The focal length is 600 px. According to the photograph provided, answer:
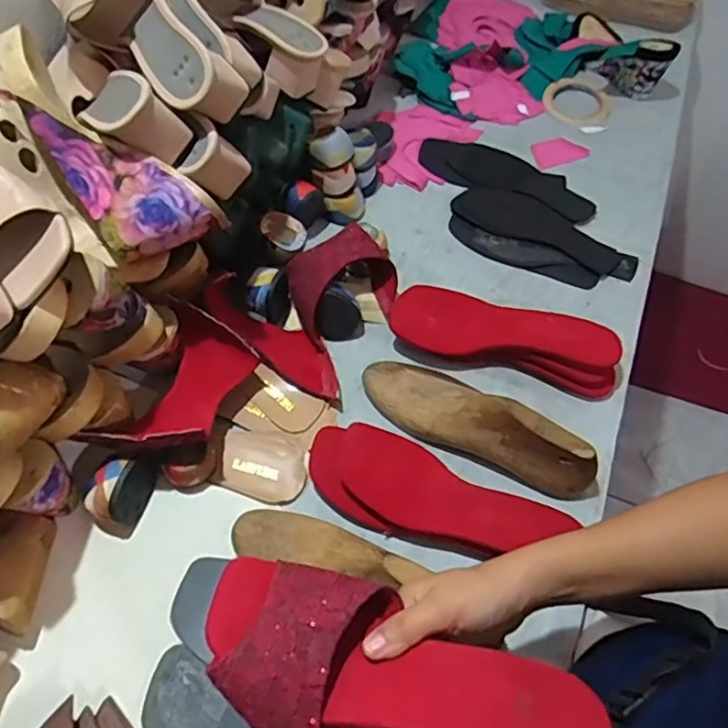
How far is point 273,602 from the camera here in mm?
371

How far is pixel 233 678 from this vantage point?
1.125ft

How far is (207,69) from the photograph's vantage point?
1.654ft

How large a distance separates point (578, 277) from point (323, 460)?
15.49 inches

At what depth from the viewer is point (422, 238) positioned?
0.768 metres

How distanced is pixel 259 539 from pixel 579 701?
285 mm

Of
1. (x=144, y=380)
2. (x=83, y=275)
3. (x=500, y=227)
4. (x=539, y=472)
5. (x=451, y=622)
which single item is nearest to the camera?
(x=451, y=622)

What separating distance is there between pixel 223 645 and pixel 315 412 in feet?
0.960

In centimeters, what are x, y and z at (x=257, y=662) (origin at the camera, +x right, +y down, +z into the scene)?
(-5.9, 16.6, 34.6)

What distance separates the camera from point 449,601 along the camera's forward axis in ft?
1.216

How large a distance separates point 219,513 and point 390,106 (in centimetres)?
68.3

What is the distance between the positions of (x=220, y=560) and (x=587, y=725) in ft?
1.081

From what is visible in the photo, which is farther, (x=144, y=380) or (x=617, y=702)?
(x=144, y=380)

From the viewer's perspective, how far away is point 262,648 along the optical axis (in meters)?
0.350

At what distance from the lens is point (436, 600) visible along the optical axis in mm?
372

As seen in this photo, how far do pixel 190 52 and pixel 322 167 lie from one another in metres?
0.248

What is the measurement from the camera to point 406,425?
0.606m

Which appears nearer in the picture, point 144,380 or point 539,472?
point 539,472

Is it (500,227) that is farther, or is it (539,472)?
(500,227)

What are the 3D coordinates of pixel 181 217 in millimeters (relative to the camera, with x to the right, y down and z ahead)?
(-155, -124, 510)

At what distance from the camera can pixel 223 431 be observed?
0.615 m

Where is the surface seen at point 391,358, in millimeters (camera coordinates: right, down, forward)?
(30, -7, 665)

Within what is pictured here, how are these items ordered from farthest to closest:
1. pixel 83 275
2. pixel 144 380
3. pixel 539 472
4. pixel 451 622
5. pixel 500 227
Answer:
1. pixel 500 227
2. pixel 144 380
3. pixel 539 472
4. pixel 83 275
5. pixel 451 622
